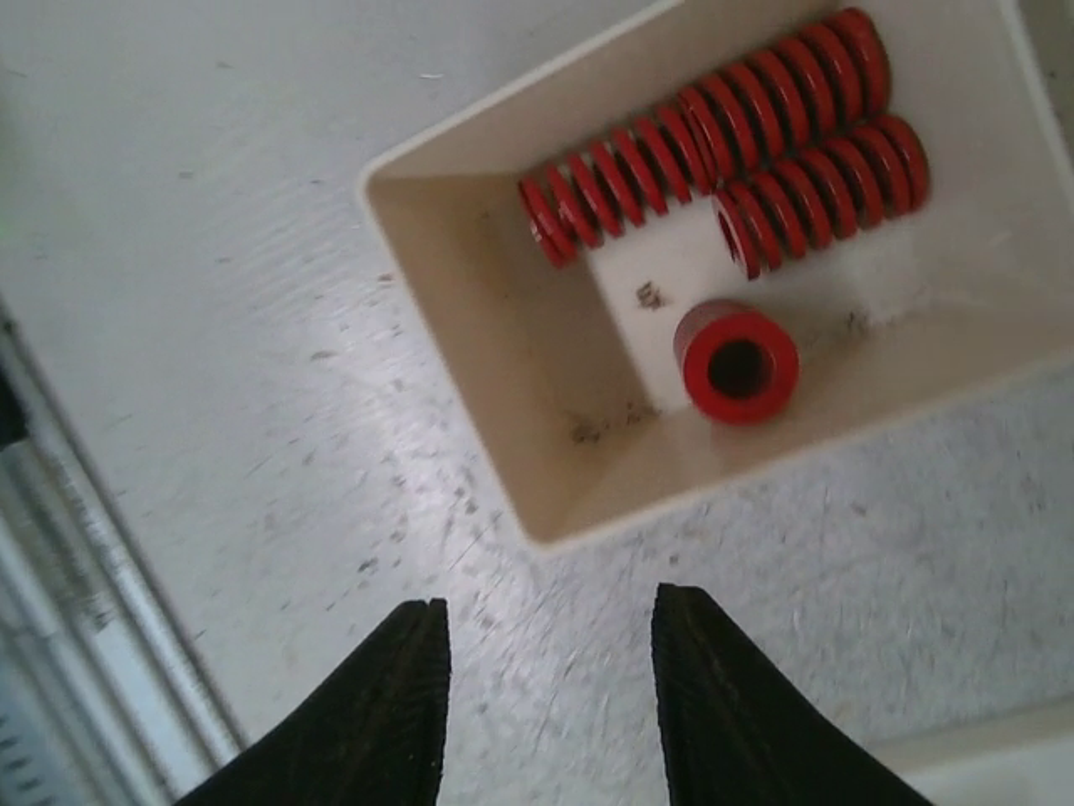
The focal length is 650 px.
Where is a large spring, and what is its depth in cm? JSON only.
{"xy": [863, 177], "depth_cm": 17.7}
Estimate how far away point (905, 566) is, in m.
0.224
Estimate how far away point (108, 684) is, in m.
0.289
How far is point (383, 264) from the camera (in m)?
0.229
